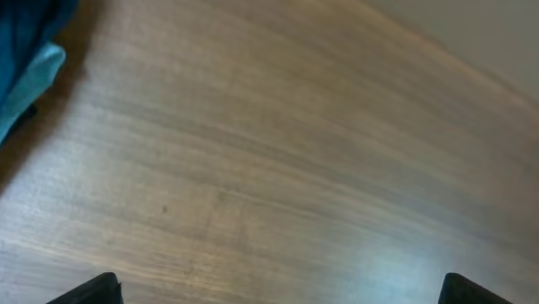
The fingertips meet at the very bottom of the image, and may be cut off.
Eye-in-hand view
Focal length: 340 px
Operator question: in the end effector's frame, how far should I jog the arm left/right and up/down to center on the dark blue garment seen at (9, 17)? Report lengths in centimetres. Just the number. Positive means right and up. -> -19.0, 6.8
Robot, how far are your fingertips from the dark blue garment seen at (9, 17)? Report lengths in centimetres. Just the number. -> 27.1
